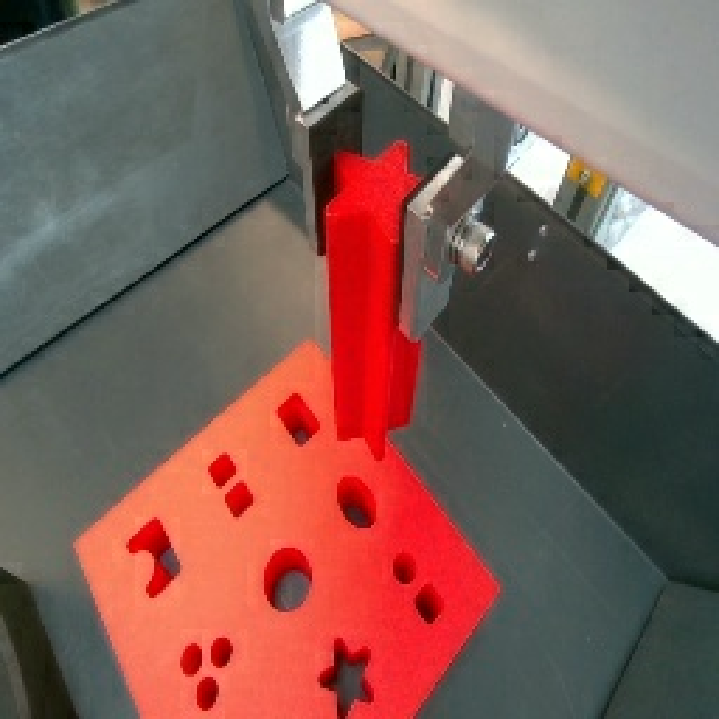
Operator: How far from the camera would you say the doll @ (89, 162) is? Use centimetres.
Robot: doll not visible
